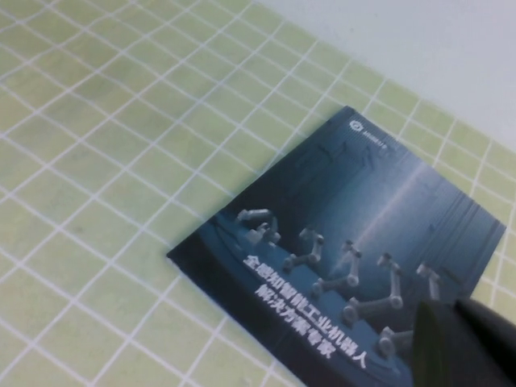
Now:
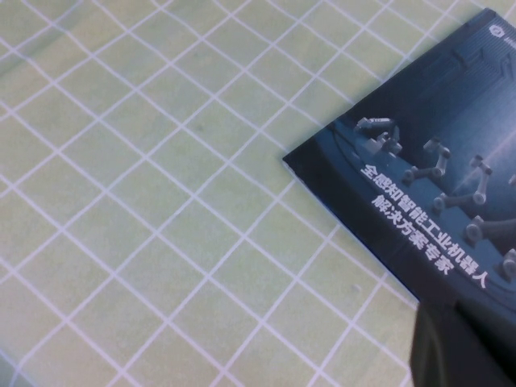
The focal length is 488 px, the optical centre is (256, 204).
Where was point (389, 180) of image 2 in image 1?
[271, 269]
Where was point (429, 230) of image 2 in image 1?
[310, 315]
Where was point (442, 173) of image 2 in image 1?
[317, 259]
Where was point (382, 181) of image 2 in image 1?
[264, 271]
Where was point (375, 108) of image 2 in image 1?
[253, 200]
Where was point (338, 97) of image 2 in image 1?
[218, 191]
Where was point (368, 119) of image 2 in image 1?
[248, 211]
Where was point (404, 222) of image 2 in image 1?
[286, 309]
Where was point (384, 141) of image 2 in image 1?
[263, 231]
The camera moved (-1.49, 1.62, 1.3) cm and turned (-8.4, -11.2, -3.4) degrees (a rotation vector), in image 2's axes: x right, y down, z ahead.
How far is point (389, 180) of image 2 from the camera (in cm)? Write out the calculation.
Same point in image 1: (271, 269)
Lens distortion: small
Without the rotation = (271, 269) rotated by (8.4, 11.2, 3.4) degrees = (366, 201)
Disparity in x = 366 - 389 = -23 px
Pixels from centre = 366 - 256 = 110 px
Depth = (focal length * move right - pixels from centre * move ahead) / disparity = (488 * (-1.49) - 110 * 1.3) / (-23) = (-727.12 - 143) / (-23) = -870.12 / (-23) = 37.8 cm
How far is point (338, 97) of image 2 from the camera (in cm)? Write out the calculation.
Same point in image 1: (218, 191)
Lens distortion: small
Without the rotation = (218, 191) rotated by (8.4, 11.2, 3.4) degrees = (317, 119)
Disparity in y = 119 - 97 = 22 px
Pixels from centre = 119 - 204 = -85 px
Depth = (focal length * move down - pixels from centre * move ahead) / disparity = (488 * 1.62 - (-85) * 1.3) / 22 = (790.56 - (-110.5)) / 22 = 901.06 / 22 = 41.0 cm
